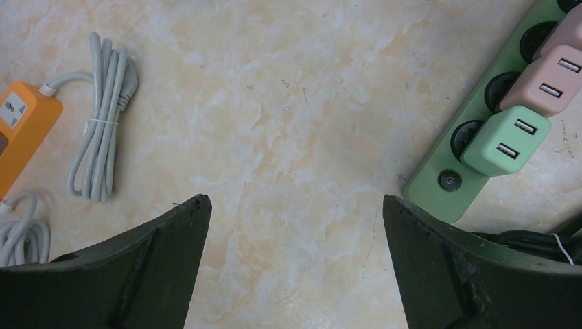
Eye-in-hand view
1. If you index the photo as a matrix with rows counted from the top, does the green power strip sit in an earlier row than the yellow plug?
no
2. Relative to the green adapter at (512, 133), does the yellow plug belong to the background or the foreground of the shot?
the background
3. If an outpainting tool extended the scene outward past the green adapter, away from the yellow plug, which border would grow, right or left?
right
4. Would the green adapter have to move rightward in the picture to reach its centre?
no
5. If the arm picks up the yellow plug and sets it down on the green power strip, is its sideways motion in the image rightward?
yes
6. To make 'the yellow plug is ___ the camera than the green adapter' true, which would you put in the blank, closer to or farther from?
farther from
